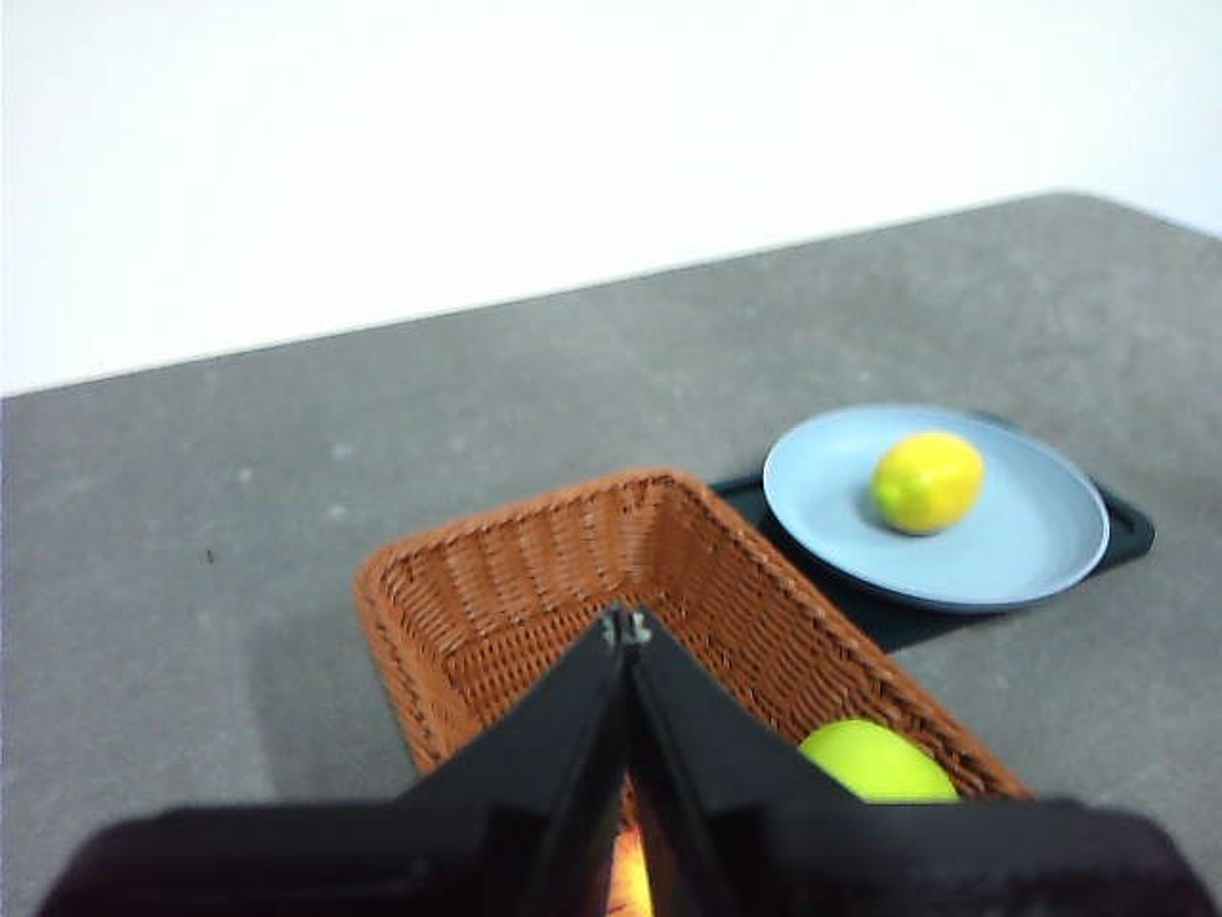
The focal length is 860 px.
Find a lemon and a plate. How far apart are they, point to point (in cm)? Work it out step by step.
Lemon: pixel (928, 480), depth ≈ 50.6 cm
Plate: pixel (1022, 545), depth ≈ 52.3 cm
Offset in the image plane ≈ 7.3 cm
Depth offset = 52.3 − 50.6 = 1.7 cm
Straight-line distance = √(offset in the image plane² + depth offset²) = √(7.3² + 1.7²) = 7.5 cm
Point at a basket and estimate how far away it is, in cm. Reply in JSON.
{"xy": [516, 583], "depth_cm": 46.7}
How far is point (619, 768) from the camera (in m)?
0.118
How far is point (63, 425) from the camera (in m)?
0.642
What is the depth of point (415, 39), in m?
0.667
